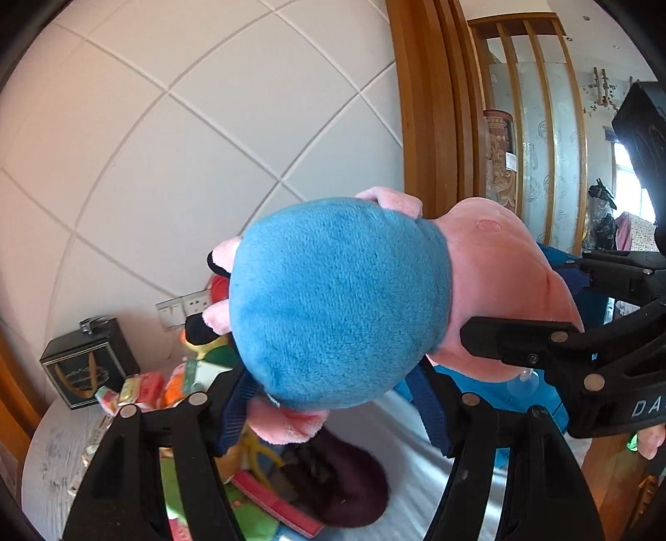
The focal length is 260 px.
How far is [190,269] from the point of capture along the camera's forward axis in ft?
1.940

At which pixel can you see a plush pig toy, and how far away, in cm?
(341, 300), 7.6 cm

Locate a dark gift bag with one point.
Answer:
(90, 362)

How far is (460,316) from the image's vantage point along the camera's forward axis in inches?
3.67

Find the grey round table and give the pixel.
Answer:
(46, 479)

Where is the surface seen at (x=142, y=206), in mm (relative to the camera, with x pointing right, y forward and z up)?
(-456, 473, 183)

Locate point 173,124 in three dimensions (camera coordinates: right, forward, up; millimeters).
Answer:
(-383, 443, 382)

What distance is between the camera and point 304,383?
7.6 centimetres

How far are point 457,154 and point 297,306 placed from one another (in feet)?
3.340

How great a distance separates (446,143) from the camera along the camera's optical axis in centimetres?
73.6

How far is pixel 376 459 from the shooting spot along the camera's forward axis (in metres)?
0.355

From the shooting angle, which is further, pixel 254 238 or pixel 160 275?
pixel 160 275

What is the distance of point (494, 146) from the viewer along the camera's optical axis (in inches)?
37.55

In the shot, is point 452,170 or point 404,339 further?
point 452,170

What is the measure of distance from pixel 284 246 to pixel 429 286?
5.1 centimetres

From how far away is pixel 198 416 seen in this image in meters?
0.065

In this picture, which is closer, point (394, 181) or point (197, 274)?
point (197, 274)

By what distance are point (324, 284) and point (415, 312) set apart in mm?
32

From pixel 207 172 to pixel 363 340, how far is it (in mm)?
630

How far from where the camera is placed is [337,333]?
0.075 meters
